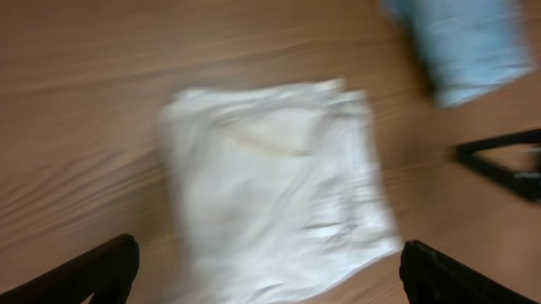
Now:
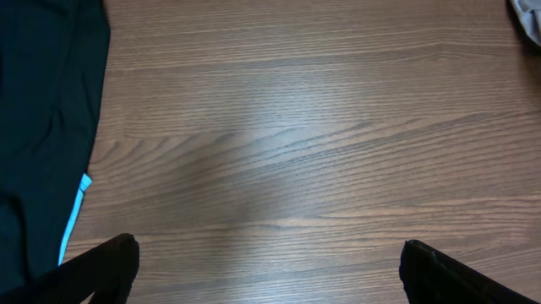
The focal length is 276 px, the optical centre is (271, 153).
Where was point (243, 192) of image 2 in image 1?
[136, 213]
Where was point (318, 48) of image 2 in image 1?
[193, 55]
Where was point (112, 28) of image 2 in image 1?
out of view
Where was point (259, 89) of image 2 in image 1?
[136, 104]
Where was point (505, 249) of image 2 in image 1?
[395, 216]
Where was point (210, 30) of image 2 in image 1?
[68, 47]
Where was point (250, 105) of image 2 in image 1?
[129, 121]
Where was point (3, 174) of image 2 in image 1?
out of view
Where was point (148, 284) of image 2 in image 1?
out of view
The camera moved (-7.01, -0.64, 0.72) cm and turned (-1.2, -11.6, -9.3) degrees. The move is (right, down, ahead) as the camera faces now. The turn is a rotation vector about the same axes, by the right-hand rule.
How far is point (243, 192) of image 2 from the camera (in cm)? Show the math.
In image 1: (136, 213)
Lens distortion: small
With the camera's turn undone = (136, 213) rotated by (1.2, 11.6, 9.3) degrees = (193, 186)
Disparity in x = 193 - 243 = -50 px
Pixels from centre = 193 - 271 = -78 px
Depth = (focal length × move right - pixels from centre × move ahead) / disparity = (276 × (-7.01) - (-78) × 0.72) / (-50) = (-1934.76 - (-56.16)) / (-50) = -1878.6 / (-50) = 37.6 cm
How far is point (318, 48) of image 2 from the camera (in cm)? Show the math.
In image 1: (193, 55)
Lens distortion: small
With the camera's turn undone = (193, 55) rotated by (1.2, 11.6, 9.3) degrees = (267, 45)
Disparity in x = 267 - 318 = -51 px
Pixels from centre = 267 - 271 = -4 px
Depth = (focal length × move right - pixels from centre × move ahead) / disparity = (276 × (-7.01) - (-4) × 0.72) / (-51) = (-1934.76 - (-2.88)) / (-51) = -1931.88 / (-51) = 37.9 cm
